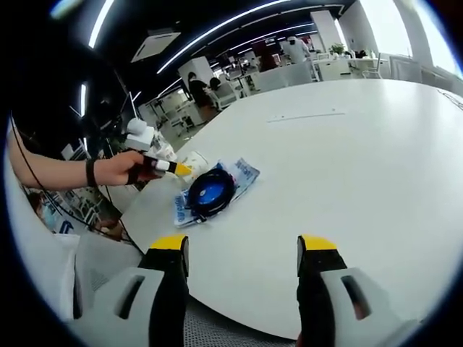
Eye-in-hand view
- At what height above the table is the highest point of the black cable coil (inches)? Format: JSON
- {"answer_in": 1.4}
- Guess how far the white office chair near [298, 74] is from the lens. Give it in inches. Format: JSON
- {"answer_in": 37.5}
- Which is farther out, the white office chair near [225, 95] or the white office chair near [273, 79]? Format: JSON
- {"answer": "white office chair near [225, 95]"}
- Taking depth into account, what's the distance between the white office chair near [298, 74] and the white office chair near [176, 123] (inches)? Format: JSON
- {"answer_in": 174.0}
